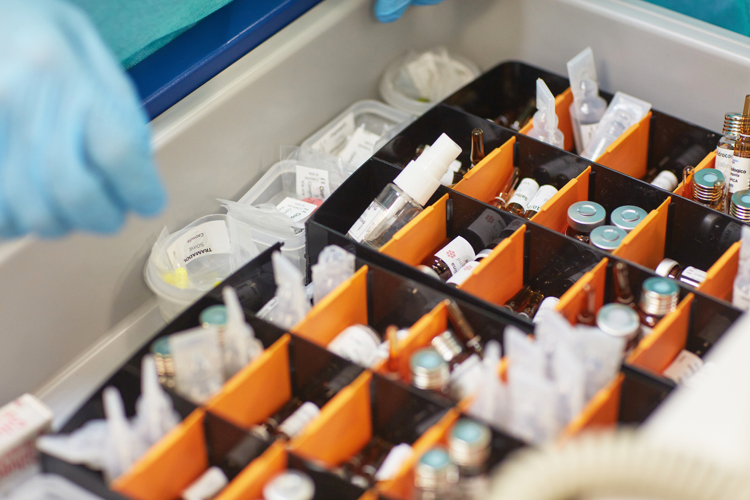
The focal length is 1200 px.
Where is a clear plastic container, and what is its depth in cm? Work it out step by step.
Pixel: (195, 263)
Opposite edges: (154, 292), (247, 224)
Size in pixels = √((247 - 154)² + (292 - 224)²) = 115 px
Physical size ≈ 6.5 cm
Distance = focal length · physical size / size in pixels = 1200 · 6.5 / 115 = 67.8 cm
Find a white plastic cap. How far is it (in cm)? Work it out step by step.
Pixel: (427, 169)
Opposite edges: (407, 193), (452, 140)
Size in pixels = √((452 - 407)² + (193 - 140)²) = 70 px
Physical size ≈ 3.8 cm
Distance = focal length · physical size / size in pixels = 1200 · 3.8 / 70 = 65.1 cm
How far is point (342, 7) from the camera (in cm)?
76.4
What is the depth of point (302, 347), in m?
0.581
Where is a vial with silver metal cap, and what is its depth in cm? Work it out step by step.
Pixel: (657, 301)
Opposite edges: (643, 334), (667, 279)
Size in pixels = √((667 - 643)² + (334 - 279)²) = 60 px
Physical size ≈ 3.0 cm
Distance = focal length · physical size / size in pixels = 1200 · 3.0 / 60 = 60.0 cm
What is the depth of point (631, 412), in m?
0.566
